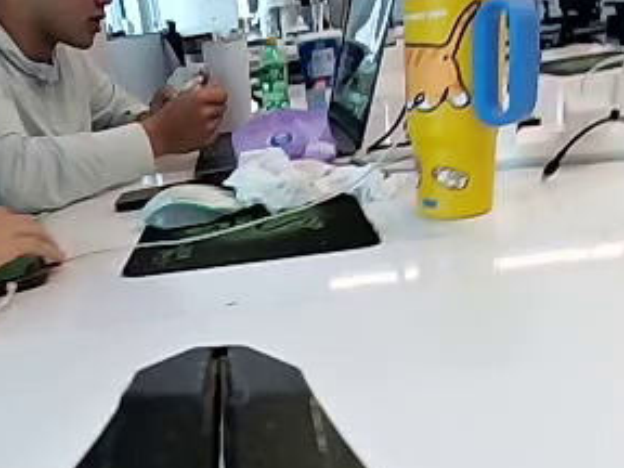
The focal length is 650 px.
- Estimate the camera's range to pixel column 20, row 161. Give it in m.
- 0.896 meters
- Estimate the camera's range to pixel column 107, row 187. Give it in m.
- 0.996 meters
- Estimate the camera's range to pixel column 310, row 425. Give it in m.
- 0.070 meters
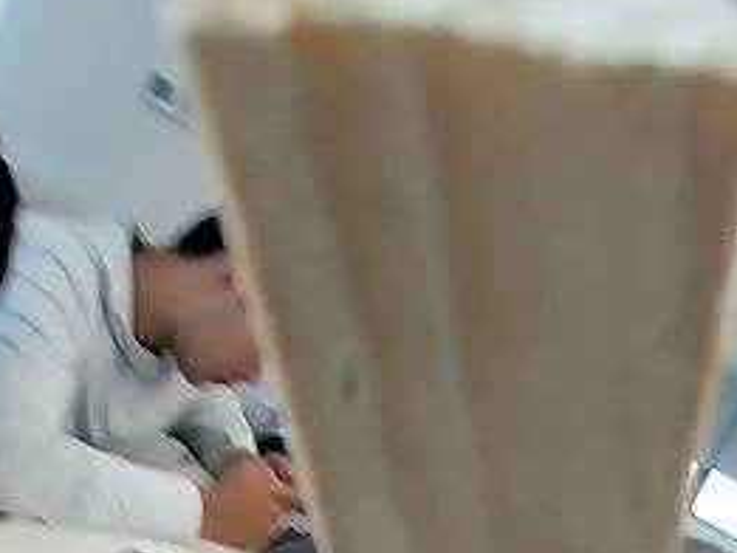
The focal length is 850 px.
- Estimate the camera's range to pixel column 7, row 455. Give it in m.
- 0.884 meters
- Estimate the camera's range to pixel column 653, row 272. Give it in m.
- 0.050 meters
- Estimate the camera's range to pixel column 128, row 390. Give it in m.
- 1.213 meters
